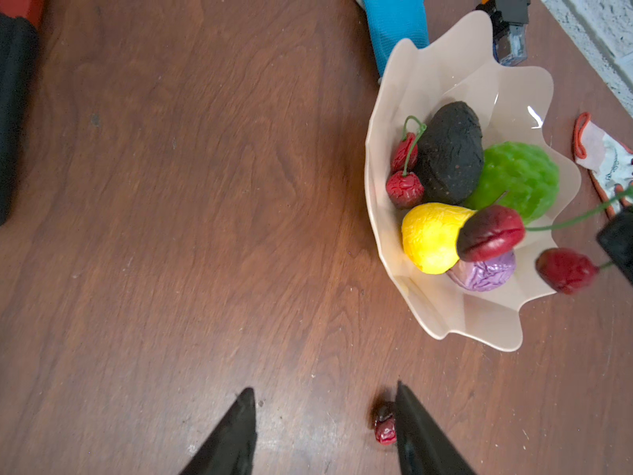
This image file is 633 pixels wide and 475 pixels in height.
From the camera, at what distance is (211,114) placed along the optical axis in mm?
199

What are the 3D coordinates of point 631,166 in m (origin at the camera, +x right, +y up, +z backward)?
(0.543, 0.114, -0.440)

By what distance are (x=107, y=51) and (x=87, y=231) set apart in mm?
107

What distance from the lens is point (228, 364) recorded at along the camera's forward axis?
19.5cm

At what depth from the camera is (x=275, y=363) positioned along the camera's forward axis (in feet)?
0.683

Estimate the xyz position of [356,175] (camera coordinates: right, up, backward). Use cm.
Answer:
(3.7, 5.2, -24.3)

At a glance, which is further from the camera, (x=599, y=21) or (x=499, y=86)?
(x=599, y=21)

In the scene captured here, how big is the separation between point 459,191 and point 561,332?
0.328 metres

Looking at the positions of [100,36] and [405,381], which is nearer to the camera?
[100,36]

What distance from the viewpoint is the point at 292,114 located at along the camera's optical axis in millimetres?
223

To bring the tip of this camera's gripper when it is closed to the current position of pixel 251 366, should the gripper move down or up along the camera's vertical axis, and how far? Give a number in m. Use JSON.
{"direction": "down", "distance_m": 0.038}

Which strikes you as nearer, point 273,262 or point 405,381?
point 273,262

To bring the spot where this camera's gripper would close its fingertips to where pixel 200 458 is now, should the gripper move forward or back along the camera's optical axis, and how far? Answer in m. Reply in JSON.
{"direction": "back", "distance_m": 0.028}

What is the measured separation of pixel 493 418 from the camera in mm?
304

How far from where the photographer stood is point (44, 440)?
0.514 ft

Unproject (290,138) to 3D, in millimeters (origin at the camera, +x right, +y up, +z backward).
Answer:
(-21, 75, -221)

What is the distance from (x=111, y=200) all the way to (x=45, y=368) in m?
0.098

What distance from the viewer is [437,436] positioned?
0.220ft

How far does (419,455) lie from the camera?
0.066 meters

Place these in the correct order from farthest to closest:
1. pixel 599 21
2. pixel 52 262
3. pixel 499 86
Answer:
pixel 599 21
pixel 499 86
pixel 52 262

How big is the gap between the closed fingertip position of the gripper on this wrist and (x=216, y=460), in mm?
40

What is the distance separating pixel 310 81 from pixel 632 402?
725mm

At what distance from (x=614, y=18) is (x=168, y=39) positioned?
61.5cm

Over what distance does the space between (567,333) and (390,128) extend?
1.339 ft

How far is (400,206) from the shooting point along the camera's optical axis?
230mm

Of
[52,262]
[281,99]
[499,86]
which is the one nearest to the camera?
[52,262]

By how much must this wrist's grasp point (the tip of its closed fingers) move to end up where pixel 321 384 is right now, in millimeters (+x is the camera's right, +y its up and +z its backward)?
(2, -63, -130)
